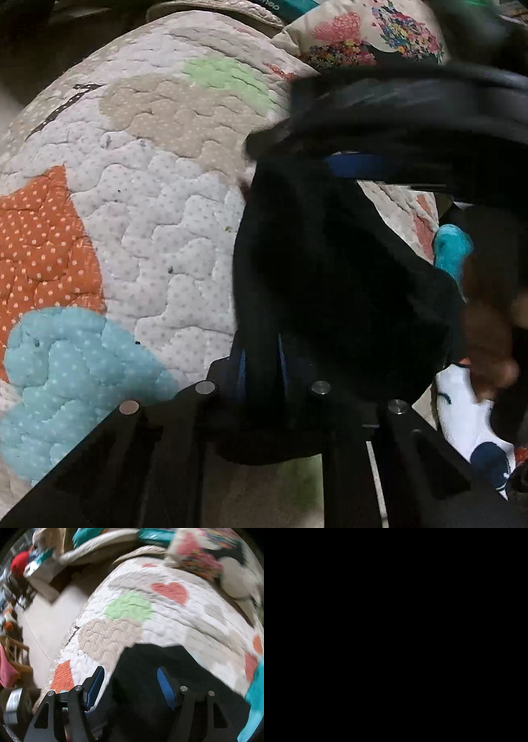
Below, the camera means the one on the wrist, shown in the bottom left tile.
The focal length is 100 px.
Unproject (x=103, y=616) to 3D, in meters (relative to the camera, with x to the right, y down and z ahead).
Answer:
(-0.053, -0.049, 0.193)

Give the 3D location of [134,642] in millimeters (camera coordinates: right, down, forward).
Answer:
(6, 1, 172)

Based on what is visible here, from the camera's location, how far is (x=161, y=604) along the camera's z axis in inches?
7.26

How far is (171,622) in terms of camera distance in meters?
0.17

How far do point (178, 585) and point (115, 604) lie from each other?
6.15 inches

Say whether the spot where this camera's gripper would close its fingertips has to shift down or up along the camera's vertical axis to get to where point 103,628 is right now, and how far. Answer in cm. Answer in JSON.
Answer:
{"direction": "up", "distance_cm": 6.1}

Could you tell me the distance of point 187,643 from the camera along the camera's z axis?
0.530 ft

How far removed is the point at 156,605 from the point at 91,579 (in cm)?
87.2

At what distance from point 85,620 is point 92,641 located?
2.20 inches

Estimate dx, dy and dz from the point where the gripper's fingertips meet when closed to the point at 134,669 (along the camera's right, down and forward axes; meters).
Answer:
(0.005, 0.008, 0.025)

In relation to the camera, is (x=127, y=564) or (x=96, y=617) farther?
(x=127, y=564)

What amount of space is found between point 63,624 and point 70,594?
0.32m

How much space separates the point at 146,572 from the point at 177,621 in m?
0.15

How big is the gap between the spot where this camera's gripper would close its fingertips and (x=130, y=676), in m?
0.03

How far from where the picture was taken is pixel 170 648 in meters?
0.16

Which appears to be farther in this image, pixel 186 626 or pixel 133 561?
pixel 133 561

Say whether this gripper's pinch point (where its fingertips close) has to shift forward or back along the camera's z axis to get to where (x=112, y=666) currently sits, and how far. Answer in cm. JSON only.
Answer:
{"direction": "forward", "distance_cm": 3.1}

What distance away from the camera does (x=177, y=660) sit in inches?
5.95

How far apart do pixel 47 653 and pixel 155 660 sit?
814 millimetres

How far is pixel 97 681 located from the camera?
0.09m

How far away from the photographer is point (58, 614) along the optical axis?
685 millimetres

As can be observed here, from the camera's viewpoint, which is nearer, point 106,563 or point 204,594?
point 204,594

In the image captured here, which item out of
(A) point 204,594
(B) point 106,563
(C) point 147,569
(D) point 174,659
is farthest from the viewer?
(B) point 106,563

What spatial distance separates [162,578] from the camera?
206mm

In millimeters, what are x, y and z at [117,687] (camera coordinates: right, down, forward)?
(-21, 72, 148)

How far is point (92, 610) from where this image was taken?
0.667ft

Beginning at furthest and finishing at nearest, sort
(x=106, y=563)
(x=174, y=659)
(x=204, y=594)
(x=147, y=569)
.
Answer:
(x=106, y=563) → (x=147, y=569) → (x=204, y=594) → (x=174, y=659)
